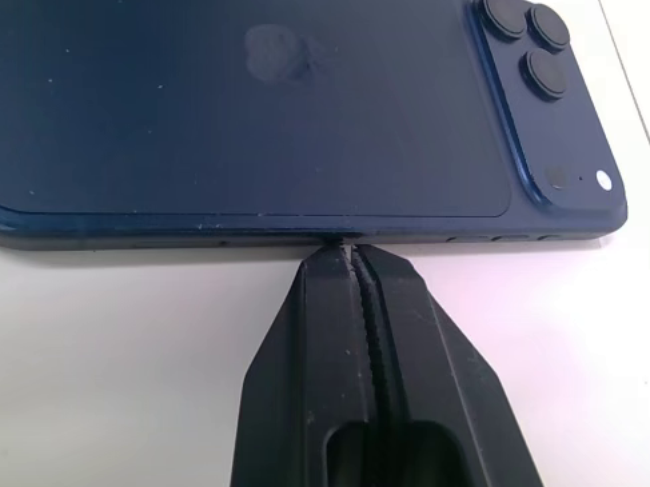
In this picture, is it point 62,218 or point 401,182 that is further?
point 401,182

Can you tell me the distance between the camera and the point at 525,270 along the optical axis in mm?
138

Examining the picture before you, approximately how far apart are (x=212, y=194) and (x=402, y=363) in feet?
0.14

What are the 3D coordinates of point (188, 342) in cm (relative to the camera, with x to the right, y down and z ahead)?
(-2.4, 1.7, 9.3)

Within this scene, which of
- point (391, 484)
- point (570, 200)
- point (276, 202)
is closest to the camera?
point (391, 484)

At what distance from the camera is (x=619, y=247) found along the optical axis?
163 millimetres

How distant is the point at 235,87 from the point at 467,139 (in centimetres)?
5.8

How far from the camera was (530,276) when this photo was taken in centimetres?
13.9

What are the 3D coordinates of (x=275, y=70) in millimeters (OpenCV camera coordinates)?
(-10, -35, 104)

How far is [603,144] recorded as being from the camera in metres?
0.15

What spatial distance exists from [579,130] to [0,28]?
0.456ft

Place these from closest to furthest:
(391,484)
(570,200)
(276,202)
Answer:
(391,484)
(276,202)
(570,200)

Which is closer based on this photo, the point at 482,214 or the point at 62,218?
the point at 62,218

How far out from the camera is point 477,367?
68 millimetres

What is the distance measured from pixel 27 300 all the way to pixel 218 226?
0.109 feet

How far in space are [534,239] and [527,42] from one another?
59 millimetres

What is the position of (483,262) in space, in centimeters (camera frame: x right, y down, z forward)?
(3.8, 0.4, 12.9)

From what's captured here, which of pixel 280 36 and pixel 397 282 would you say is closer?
pixel 397 282

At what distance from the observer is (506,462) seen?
0.06 metres

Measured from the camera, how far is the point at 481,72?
0.454 ft

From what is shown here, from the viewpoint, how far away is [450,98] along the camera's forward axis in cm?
12.9

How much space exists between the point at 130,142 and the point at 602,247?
0.14 meters

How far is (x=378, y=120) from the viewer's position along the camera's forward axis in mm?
112
